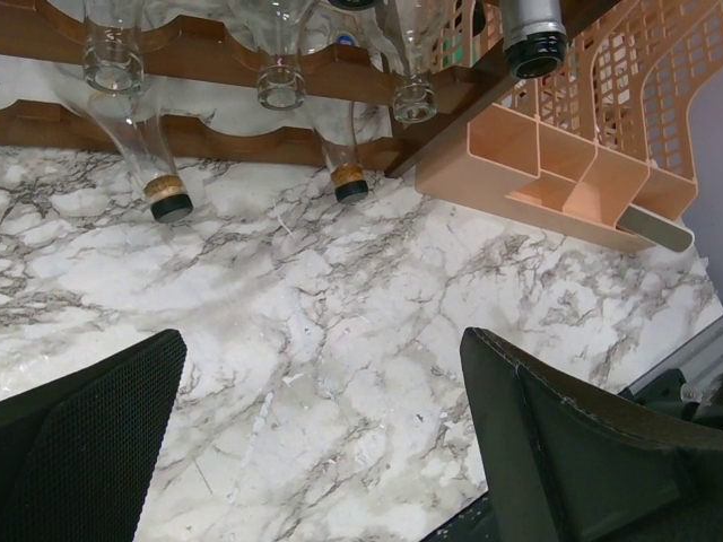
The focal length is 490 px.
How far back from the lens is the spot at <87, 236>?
Its depth is about 14.3 inches.

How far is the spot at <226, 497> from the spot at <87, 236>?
They're about 8.8 inches apart.

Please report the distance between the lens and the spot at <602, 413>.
It's 3.2 inches away.

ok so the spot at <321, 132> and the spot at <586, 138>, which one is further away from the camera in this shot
The farther one is the spot at <586, 138>.

